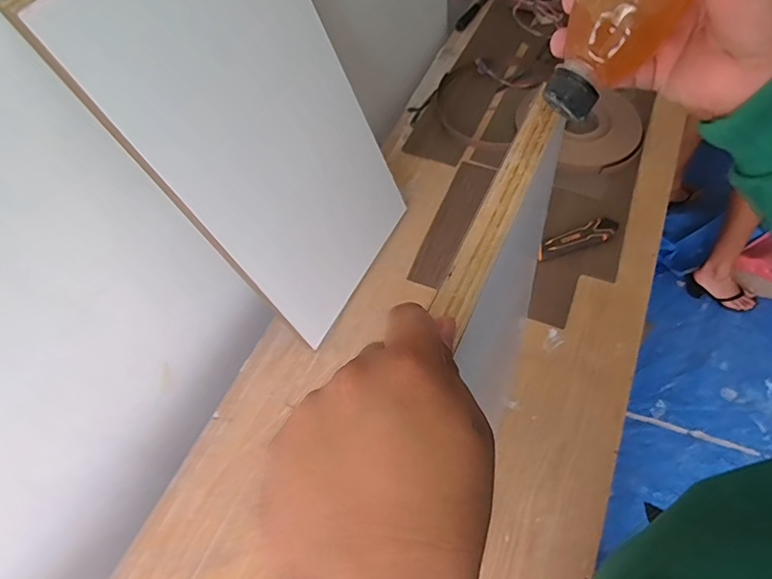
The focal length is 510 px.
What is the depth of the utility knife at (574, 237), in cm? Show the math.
Opposite edges: (539, 251), (619, 225)
Actual size across the view ~ 15.5 cm
Size in pixels = sqrt((619 - 539)**2 + (251 - 225)**2) = 84 px
Depth = focal length * actual size / size in pixels = 510 * 15.5 / 84 = 94.1 cm
